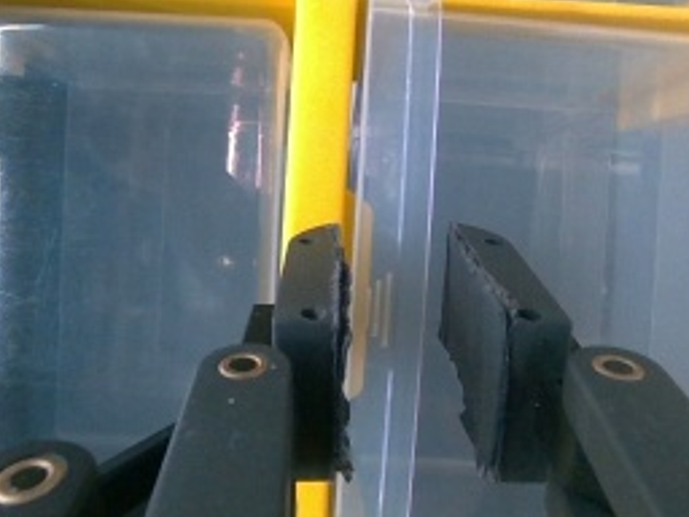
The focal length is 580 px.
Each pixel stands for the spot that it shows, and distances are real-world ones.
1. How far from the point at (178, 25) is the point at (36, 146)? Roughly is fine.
3 centimeters
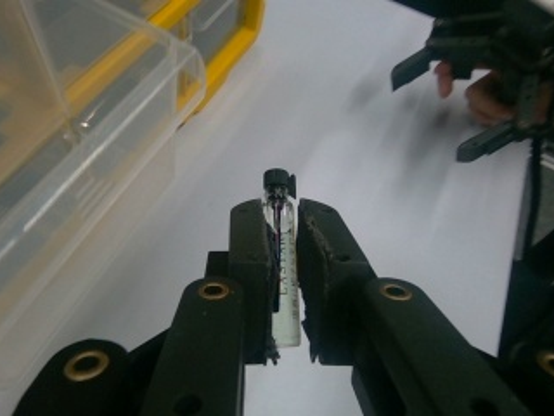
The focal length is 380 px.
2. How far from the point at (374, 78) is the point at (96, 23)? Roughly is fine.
33 centimeters
